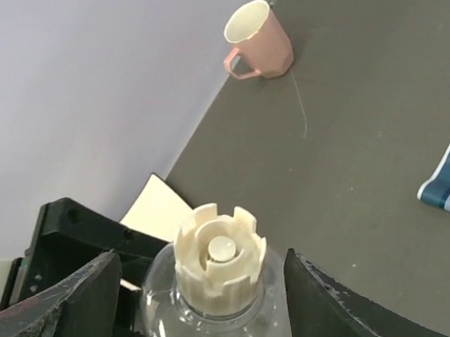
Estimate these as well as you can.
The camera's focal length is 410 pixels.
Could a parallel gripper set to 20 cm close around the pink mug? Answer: Yes.
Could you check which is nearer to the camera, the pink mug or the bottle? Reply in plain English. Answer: Out of the pink mug and the bottle, closest to the camera is the bottle.
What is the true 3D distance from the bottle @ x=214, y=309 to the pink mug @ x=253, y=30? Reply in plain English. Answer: As the crow flies, the bottle @ x=214, y=309 to the pink mug @ x=253, y=30 is 61.1 cm.
